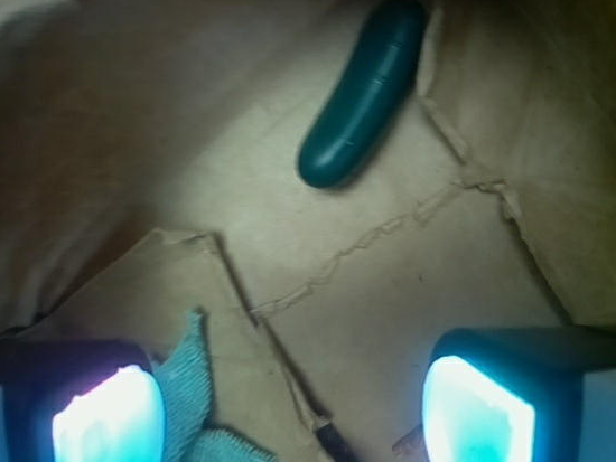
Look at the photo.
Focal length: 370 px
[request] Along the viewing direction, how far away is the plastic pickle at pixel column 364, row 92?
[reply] 12.8 centimeters.
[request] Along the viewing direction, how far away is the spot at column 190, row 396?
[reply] 15.1 centimeters.
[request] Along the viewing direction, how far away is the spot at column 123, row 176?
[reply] 14.6 centimeters.
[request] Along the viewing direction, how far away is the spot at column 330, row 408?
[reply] 15.0 centimeters.
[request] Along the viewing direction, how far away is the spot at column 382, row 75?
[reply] 12.6 centimeters.
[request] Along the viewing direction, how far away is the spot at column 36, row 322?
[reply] 15.8 centimeters.
